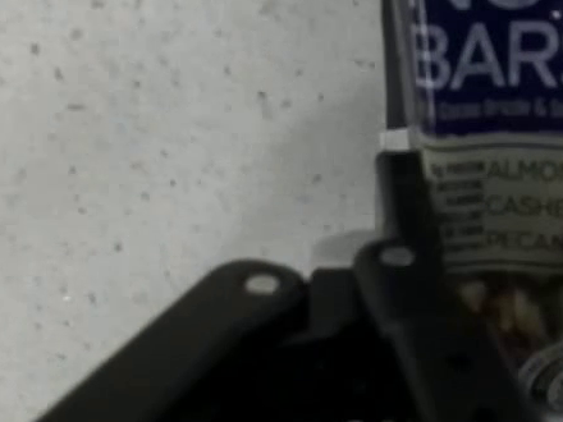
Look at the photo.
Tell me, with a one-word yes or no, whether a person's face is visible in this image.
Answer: No
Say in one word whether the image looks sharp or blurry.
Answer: Blurry
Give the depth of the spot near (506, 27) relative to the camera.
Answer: ~13.0 centimetres
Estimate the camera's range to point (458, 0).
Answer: ~12.9 centimetres
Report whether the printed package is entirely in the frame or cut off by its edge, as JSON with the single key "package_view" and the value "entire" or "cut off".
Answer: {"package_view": "cut off"}
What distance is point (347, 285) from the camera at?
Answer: ~13.1 centimetres
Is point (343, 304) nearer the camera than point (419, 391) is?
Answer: no
